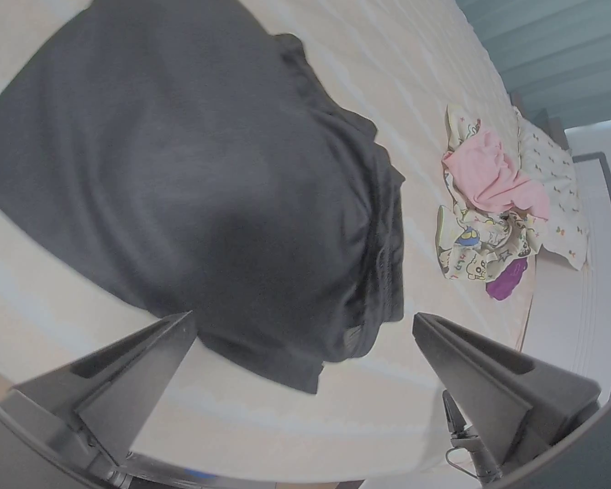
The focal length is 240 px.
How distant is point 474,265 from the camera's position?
30.5 cm

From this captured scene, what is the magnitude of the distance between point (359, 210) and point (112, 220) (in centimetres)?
17.2

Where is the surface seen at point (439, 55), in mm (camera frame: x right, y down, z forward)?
(279, -371, 345)

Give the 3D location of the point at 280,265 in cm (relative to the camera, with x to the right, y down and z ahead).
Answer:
(-1.7, 1.4, 15.8)

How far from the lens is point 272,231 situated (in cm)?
15.5

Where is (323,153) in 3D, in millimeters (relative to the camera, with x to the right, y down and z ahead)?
(14, -67, 168)

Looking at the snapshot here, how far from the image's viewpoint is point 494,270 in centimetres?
31.0

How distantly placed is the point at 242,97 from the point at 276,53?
4.8 centimetres

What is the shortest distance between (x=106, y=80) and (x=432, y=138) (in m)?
0.376

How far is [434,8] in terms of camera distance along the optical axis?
0.382 m

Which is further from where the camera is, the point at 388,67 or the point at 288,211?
the point at 388,67

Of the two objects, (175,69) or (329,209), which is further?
(329,209)

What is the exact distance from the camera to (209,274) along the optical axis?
13.5 centimetres

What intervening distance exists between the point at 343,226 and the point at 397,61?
270 mm

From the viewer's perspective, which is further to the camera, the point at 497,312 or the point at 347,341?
the point at 497,312

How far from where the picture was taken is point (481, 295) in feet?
1.406

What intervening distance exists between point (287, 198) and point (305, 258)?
0.044 meters

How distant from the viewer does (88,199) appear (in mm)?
97

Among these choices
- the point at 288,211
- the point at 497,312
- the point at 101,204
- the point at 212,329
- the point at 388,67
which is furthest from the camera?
the point at 497,312

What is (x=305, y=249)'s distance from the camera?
16.8 cm

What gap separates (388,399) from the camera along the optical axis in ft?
0.856

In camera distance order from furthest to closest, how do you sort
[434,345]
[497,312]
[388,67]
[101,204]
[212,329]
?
[497,312] > [388,67] > [212,329] > [101,204] > [434,345]

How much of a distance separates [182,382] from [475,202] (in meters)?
0.408
